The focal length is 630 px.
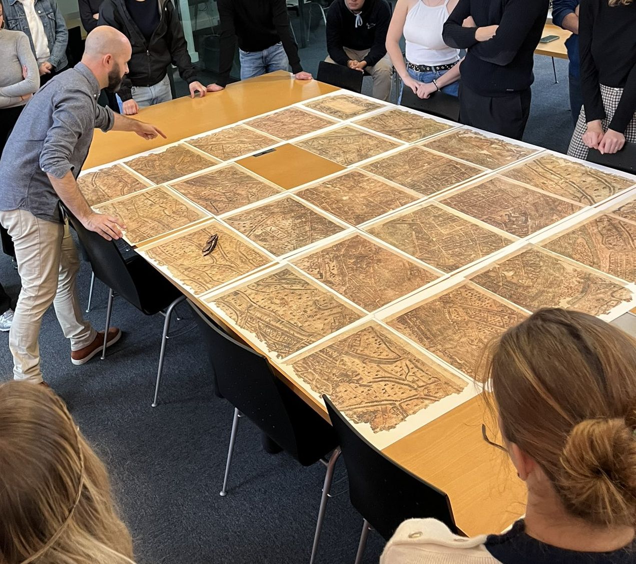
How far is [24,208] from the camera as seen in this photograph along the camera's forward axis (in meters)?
2.39

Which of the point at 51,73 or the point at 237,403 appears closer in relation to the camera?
the point at 237,403

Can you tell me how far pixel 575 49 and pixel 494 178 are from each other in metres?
1.82

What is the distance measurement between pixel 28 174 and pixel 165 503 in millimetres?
1311

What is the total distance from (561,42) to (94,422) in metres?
3.91

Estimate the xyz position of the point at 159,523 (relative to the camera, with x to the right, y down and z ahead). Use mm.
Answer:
(-538, 819, 2137)

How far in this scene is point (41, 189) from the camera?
7.87ft

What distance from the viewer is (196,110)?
3.52m

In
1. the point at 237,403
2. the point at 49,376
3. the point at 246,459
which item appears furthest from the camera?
the point at 49,376

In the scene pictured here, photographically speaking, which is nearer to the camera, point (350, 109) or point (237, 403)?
point (237, 403)

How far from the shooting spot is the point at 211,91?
3809mm

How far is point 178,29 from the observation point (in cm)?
379

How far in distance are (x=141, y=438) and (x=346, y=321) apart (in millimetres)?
1165

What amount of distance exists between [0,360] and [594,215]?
266cm

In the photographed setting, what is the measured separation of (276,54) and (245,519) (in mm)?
3173

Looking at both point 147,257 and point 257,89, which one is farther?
point 257,89

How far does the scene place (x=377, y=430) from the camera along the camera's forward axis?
57.1 inches

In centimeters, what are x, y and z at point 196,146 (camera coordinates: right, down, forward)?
(-59, -66, 305)

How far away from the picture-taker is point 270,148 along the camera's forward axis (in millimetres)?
2953

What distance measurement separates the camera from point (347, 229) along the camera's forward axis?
2.25 meters

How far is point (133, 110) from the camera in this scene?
349 cm

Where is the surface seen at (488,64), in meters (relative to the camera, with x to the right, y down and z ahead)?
(0.82, -1.05, 3.04)

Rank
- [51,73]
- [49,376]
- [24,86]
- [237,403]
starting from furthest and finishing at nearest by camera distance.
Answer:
[51,73] > [24,86] > [49,376] > [237,403]
